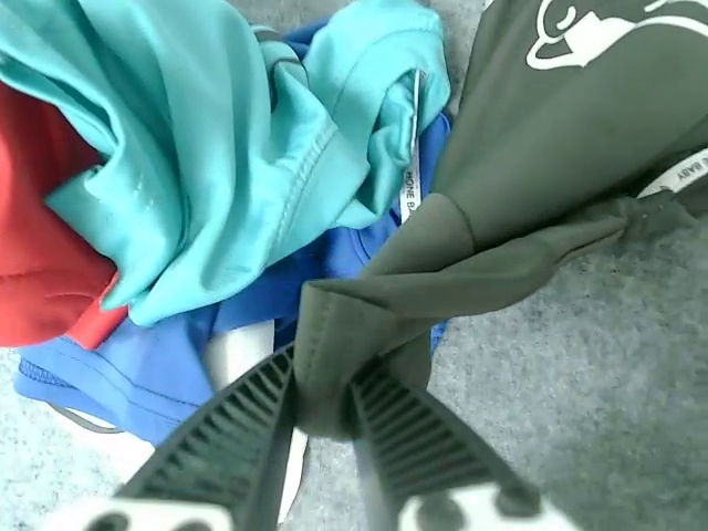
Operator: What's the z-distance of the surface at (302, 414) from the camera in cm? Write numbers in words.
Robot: twelve centimetres
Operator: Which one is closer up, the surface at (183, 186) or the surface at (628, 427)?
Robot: the surface at (183, 186)
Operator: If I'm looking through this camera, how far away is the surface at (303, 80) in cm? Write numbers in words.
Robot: twenty-one centimetres
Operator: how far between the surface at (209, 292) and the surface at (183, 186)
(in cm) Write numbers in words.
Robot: four centimetres
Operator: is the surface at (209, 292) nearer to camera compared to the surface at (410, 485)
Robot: no
